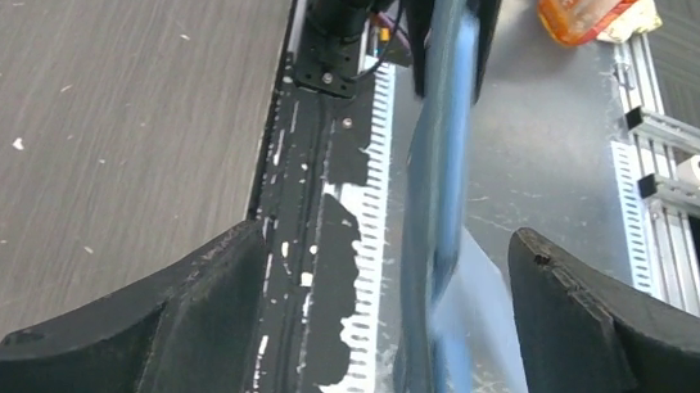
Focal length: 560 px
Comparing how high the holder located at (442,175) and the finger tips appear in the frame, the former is higher.
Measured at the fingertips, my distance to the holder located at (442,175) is 5 centimeters.
